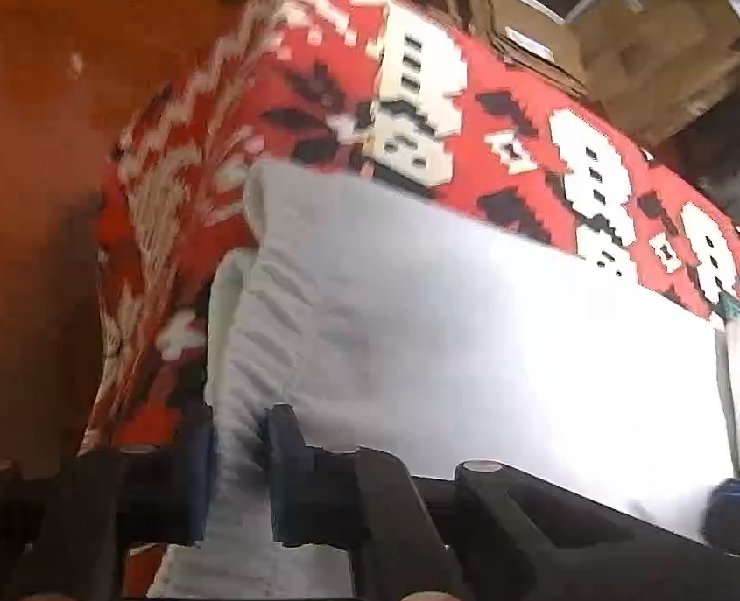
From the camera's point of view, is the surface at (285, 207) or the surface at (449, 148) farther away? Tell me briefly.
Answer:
the surface at (449, 148)
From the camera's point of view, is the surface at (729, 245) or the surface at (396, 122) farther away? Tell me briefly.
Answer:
the surface at (729, 245)
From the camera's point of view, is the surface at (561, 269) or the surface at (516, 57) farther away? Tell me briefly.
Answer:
the surface at (516, 57)
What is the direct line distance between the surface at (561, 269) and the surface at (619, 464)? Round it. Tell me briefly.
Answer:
Around 3 inches.
